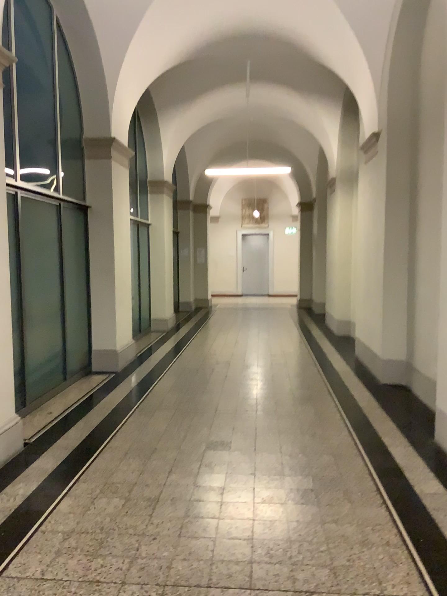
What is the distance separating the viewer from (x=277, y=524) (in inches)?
110

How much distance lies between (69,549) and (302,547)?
1213 mm

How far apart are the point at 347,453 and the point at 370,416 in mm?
850

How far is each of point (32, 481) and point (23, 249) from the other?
7.37ft

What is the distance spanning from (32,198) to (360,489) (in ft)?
12.9

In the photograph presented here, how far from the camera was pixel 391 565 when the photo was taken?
243cm

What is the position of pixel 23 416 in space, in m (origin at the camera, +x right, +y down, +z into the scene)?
(-1.68, 1.05, 4.17)

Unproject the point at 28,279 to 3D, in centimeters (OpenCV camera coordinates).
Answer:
(-187, -12, 476)

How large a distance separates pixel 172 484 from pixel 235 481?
418 mm

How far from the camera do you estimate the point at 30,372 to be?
4.77m

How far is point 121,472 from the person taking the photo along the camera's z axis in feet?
11.4

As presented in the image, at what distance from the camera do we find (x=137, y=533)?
2725mm

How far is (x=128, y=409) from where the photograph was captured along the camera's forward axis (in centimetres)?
487

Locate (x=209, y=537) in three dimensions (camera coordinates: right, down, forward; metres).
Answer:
(-0.07, 1.33, 2.68)

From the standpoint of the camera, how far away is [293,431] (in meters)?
4.25

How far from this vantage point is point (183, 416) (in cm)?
465

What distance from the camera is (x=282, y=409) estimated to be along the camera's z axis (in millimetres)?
4809
